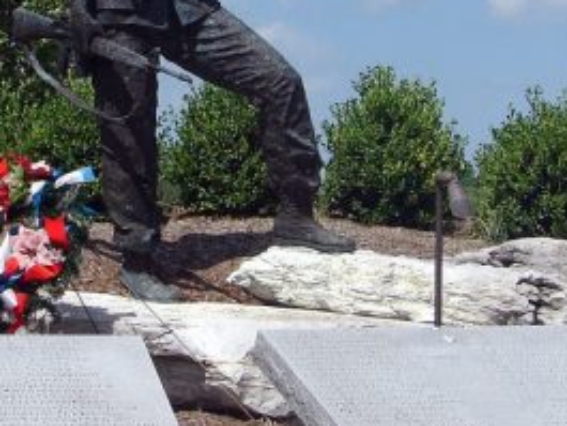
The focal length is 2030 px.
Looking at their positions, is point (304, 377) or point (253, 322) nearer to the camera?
point (304, 377)

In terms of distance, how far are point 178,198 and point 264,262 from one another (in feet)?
9.06

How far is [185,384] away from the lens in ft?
31.3

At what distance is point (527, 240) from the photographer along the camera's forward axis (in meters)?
11.3

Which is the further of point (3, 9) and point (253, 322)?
point (3, 9)

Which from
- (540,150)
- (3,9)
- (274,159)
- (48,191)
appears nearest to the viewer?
(48,191)

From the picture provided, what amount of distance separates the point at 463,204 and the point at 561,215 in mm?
4656

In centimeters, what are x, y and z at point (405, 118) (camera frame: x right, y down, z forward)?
(78, -60, 1301)

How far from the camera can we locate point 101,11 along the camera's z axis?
33.7 ft

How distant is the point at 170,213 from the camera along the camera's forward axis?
12.9 meters

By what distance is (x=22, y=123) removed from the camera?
12.2 meters

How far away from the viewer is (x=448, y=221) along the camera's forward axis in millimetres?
13937

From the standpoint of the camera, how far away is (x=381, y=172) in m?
13.1

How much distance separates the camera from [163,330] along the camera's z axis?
954 centimetres

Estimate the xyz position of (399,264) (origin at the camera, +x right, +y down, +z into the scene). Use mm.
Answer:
(581, 259, 10267)

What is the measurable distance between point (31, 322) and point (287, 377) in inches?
101

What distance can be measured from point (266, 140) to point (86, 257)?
1177 mm

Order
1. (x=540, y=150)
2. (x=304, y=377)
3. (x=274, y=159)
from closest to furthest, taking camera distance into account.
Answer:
1. (x=304, y=377)
2. (x=274, y=159)
3. (x=540, y=150)

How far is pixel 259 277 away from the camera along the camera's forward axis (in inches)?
408

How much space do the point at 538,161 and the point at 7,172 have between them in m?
4.50

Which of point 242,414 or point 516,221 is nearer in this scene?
point 242,414

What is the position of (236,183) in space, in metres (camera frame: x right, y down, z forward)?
(-0.29, -0.19, 12.61)

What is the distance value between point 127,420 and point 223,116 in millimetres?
6447
